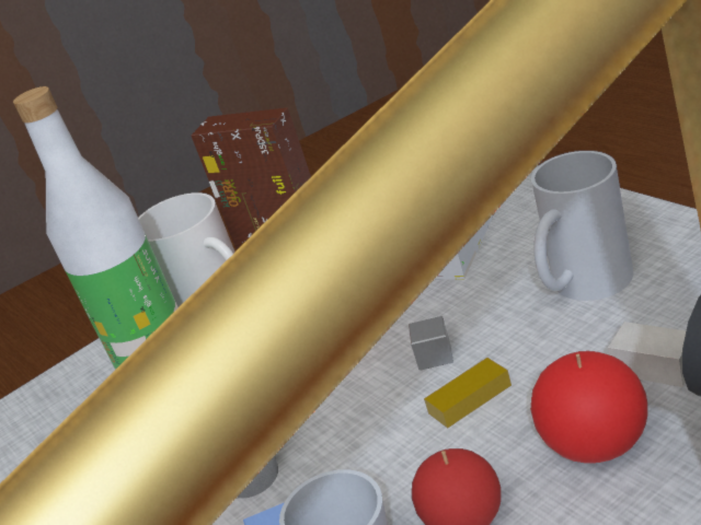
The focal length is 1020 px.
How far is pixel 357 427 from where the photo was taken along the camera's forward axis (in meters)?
0.83

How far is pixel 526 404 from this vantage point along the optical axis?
2.625ft

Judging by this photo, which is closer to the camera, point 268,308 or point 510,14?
point 268,308

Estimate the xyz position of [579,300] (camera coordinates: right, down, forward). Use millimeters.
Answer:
(198, 33, 892)

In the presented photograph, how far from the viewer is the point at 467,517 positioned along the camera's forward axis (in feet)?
2.21

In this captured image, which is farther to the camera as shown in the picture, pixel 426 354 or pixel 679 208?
pixel 679 208

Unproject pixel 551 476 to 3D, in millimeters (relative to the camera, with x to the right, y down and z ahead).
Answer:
(142, 152, 731)

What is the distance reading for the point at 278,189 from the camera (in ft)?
3.21

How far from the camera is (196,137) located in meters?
0.97

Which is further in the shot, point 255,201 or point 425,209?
point 255,201

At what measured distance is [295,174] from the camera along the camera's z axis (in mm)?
974

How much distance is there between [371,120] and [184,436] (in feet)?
0.39

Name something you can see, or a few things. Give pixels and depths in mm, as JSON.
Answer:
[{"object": "block", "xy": [468, 392], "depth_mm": 805}, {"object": "mug", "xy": [581, 226], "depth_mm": 848}]

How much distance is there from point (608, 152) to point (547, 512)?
2.18m

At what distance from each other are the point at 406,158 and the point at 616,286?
622 mm

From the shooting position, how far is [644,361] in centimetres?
77.5

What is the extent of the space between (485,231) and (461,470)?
387mm

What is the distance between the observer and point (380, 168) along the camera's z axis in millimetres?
297
